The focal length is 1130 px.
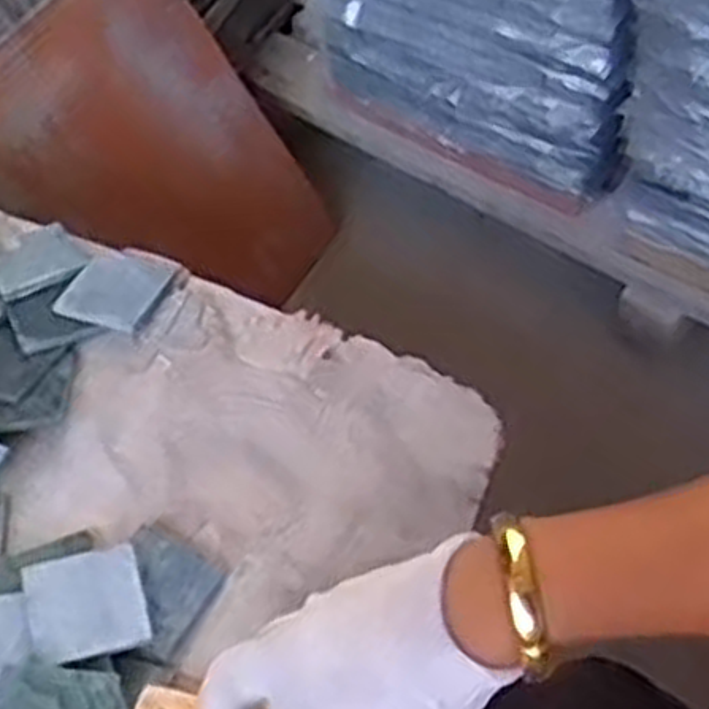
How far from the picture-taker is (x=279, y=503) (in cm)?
58.4

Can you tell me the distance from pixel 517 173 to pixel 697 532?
779mm

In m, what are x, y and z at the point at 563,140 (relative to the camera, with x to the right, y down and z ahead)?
(0.207, -0.212, 1.090)

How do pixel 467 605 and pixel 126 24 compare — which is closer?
pixel 467 605

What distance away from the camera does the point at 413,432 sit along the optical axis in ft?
1.92

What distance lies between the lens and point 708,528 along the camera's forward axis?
428mm

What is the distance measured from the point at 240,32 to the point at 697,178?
541mm

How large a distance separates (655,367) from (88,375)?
2.263 ft

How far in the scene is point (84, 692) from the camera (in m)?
0.52

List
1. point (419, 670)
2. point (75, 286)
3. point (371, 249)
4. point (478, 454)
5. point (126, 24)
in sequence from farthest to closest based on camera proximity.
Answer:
1. point (371, 249)
2. point (126, 24)
3. point (75, 286)
4. point (478, 454)
5. point (419, 670)

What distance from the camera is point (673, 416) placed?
1.15 metres

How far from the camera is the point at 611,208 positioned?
3.682 feet

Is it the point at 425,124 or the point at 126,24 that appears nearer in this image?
the point at 126,24

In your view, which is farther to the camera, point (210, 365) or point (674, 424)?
point (674, 424)

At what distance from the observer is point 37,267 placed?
0.67 meters

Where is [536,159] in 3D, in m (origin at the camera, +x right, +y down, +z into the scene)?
(0.187, -0.201, 1.135)

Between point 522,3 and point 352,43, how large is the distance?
0.24m

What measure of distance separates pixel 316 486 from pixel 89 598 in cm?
11.7

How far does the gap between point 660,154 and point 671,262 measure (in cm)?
13.5

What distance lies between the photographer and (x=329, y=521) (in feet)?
1.89

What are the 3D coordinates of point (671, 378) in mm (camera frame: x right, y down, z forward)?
(328, 26, 1144)

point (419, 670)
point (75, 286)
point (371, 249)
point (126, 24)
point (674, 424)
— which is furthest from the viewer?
point (371, 249)

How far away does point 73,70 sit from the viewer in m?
1.00
